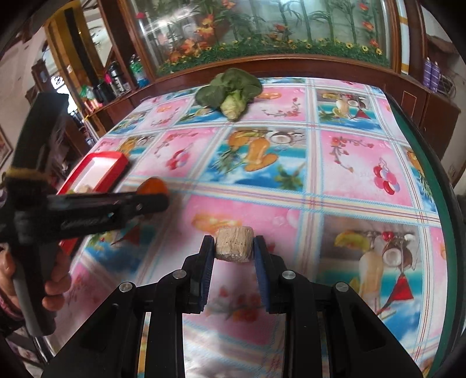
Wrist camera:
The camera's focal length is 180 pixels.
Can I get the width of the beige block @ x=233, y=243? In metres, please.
It's about 0.024 metres across.
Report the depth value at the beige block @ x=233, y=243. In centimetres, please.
Somewhere near 10.3 centimetres.
